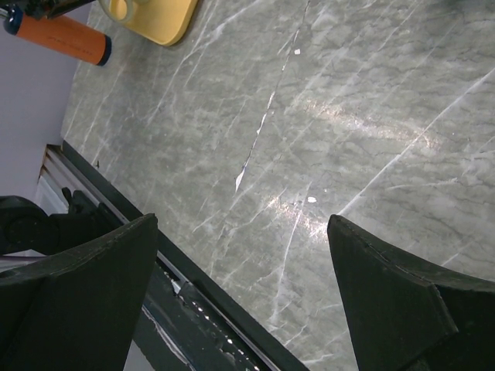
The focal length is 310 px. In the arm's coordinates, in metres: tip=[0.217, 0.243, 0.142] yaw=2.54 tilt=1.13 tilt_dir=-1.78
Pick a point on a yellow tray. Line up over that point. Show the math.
Yellow tray: at (162, 21)
Where the gripper would land: (348, 220)
Gap right in the picture ≈ -0.252 m
Gap up in the picture ≈ 0.277 m
Picture right, in the arm's axes = (cos(yaw), sin(yaw)) = (cos(2.54), sin(2.54)) = (-0.824, 0.566)
Picture up, in the arm's axes = (-sin(yaw), cos(yaw)) = (-0.566, -0.824)
Move = gap right × picture right + gap up × picture up = -0.252 × (-0.824, 0.566) + 0.277 × (-0.566, -0.824) = (0.051, -0.371) m
Target = tip + move = (0.217, 0.243) + (0.051, -0.371) = (0.268, -0.128) m
Distance to move = √(0.051² + (-0.371)²) = 0.374 m
Already lined up (within 0.02 m)? 0.374 ≥ 0.02, so no
